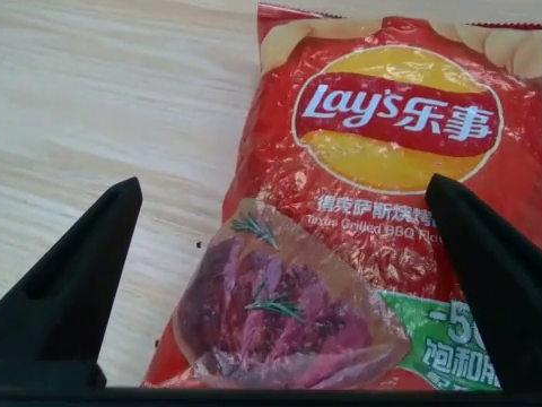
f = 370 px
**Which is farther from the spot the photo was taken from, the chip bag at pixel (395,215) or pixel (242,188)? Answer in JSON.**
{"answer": "pixel (242,188)"}

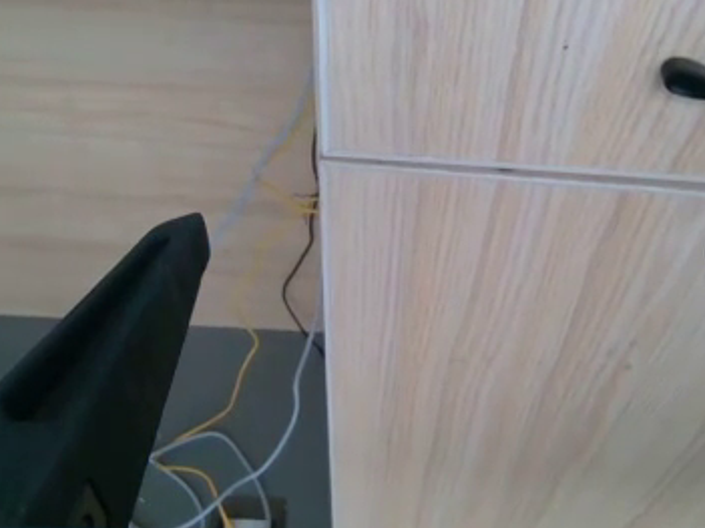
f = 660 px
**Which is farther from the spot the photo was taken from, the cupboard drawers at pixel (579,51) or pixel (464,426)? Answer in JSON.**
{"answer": "pixel (464,426)"}

